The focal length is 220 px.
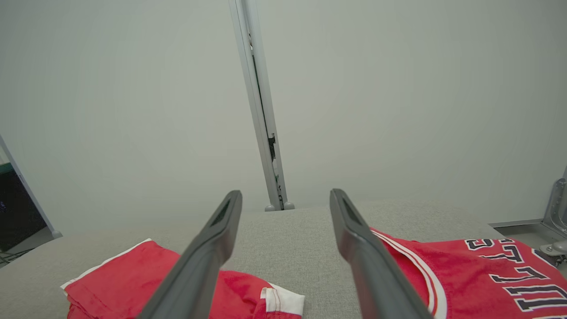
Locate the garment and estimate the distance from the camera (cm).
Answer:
[124,274], 30.9 cm

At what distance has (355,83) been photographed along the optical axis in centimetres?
65.6

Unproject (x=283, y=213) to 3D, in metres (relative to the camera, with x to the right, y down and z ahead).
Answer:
(0.001, 0.086, 0.501)

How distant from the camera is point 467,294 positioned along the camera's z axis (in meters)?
0.226

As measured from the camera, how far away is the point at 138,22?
2.059 ft

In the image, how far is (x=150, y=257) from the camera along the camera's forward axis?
34.9cm

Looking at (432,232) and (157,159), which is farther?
(157,159)

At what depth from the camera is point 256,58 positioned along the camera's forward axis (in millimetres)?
658

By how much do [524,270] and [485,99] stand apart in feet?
2.008

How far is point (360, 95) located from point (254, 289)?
62.1 cm

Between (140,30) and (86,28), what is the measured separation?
0.582ft

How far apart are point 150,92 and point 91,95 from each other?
0.696 feet

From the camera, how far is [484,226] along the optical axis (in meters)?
0.372

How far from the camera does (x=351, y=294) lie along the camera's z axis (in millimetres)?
269

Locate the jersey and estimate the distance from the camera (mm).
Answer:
(465, 270), 245 mm

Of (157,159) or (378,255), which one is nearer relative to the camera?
(378,255)

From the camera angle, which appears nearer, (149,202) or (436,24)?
(436,24)

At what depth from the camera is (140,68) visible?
0.673 meters

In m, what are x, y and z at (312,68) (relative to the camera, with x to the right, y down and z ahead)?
(0.089, -0.324, 0.654)
